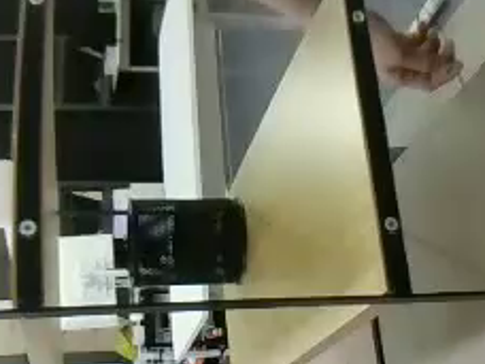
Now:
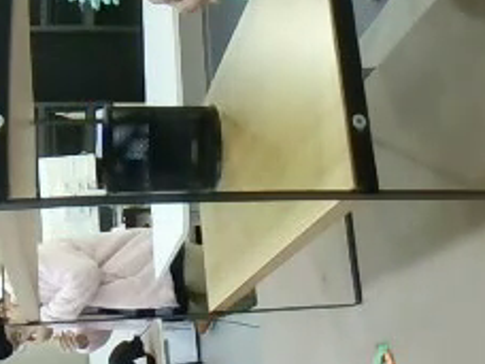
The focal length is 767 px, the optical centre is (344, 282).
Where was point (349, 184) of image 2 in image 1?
[380, 288]
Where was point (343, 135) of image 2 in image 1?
[374, 238]
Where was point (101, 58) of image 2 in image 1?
[116, 139]
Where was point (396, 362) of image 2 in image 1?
out of view
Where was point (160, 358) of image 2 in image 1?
out of view
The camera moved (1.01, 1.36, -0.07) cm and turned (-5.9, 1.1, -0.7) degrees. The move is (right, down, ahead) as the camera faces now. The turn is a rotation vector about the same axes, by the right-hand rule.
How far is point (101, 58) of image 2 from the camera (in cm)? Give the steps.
Match in image 1: (116, 139)
Lens distortion: too large to triangulate
Depth ≈ 627.4 cm
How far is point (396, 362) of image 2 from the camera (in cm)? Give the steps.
Match in image 1: out of view, so can't triangulate
Depth ≈ 73.4 cm
